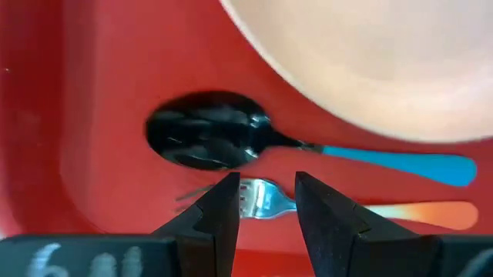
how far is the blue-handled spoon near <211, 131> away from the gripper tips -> 4.4 cm.
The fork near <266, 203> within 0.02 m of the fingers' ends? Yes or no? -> No.
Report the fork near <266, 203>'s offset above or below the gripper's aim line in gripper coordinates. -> Down 2.9 cm.
